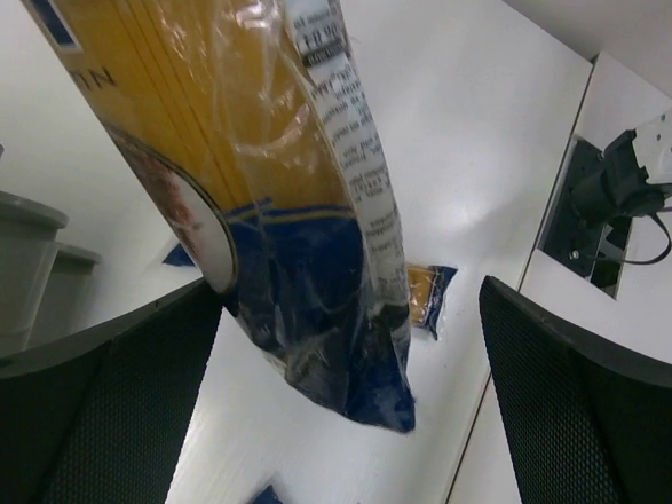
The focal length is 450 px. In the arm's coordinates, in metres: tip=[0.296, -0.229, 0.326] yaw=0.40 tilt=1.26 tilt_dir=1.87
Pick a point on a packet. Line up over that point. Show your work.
Packet: pixel (210, 62)
Going straight down, the gripper lands at: (347, 283)
Offset right in the picture ~ -0.044 m
Offset up in the picture ~ 0.016 m
Picture right, in the arm's axes = (cos(yaw), sin(yaw)) = (cos(0.40), sin(0.40)) = (0.921, 0.389)
Picture up, in the arm's axes = (-sin(yaw), cos(yaw)) = (-0.389, 0.921)
Move = offset right * picture right + offset up * picture up = -0.044 * (0.921, 0.389) + 0.016 * (-0.389, 0.921) = (-0.047, -0.002) m
Goal = tip + move = (0.296, -0.229) + (-0.047, -0.002) = (0.249, -0.231) m
Distance to move = sqrt((-0.047)**2 + (-0.002)**2) = 0.047 m
Lined up before the move (within 0.02 m)? 0.047 >= 0.02, so no
